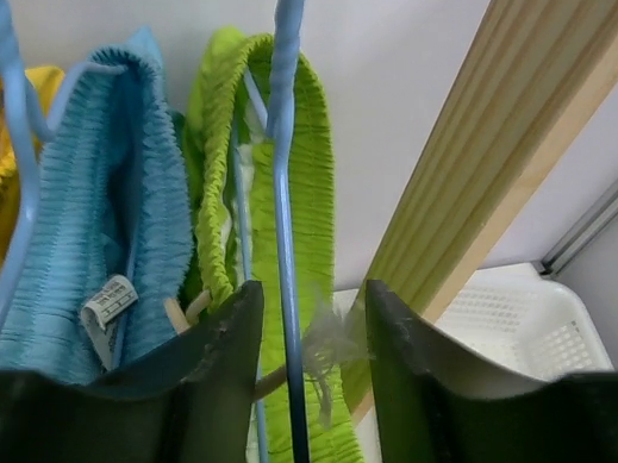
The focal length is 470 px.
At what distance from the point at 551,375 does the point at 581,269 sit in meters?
0.241

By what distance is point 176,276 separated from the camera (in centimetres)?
19.5

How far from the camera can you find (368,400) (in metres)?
0.321

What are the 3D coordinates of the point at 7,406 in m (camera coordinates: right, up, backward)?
(-0.022, -0.013, -0.033)

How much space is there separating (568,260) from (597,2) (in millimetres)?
762

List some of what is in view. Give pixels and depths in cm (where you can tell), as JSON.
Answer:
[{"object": "blue hanger", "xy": [286, 125]}, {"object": "small white label", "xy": [108, 305], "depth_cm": 18.0}, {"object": "lime green shorts", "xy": [322, 174]}, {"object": "light blue shorts", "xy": [130, 185], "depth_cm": 20.4}]

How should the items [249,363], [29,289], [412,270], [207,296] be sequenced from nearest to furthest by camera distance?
[249,363] → [29,289] → [207,296] → [412,270]

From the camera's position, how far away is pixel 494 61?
0.527 ft

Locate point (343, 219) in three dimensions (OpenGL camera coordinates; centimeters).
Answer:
(4.1, 1.4, -55.5)

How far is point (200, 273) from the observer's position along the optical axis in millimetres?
197

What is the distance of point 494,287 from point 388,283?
0.422 meters

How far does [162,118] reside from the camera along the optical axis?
0.194 m

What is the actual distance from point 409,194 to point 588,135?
458mm

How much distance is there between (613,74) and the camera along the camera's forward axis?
0.401 feet

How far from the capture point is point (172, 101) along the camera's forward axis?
1.225ft

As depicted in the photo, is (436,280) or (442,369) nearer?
(442,369)

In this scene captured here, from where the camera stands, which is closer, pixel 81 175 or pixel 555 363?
pixel 81 175

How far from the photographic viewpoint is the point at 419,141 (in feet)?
1.587
